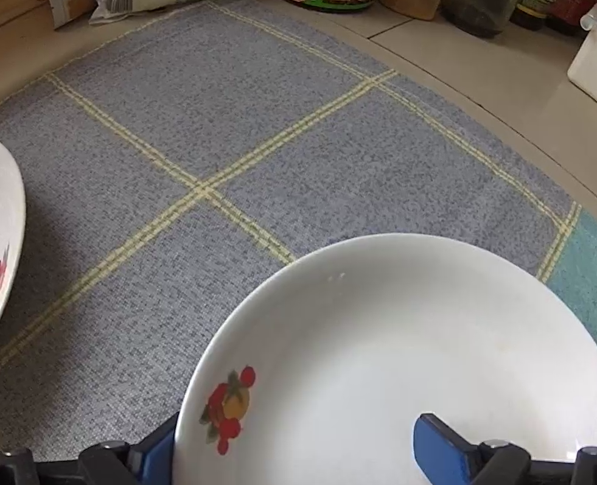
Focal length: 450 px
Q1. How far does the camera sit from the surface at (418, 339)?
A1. 16.7cm.

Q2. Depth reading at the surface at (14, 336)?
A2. 16.1cm.

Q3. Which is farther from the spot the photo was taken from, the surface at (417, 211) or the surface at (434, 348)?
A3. The surface at (417, 211).

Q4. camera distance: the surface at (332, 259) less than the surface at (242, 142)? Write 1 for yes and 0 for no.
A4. 1

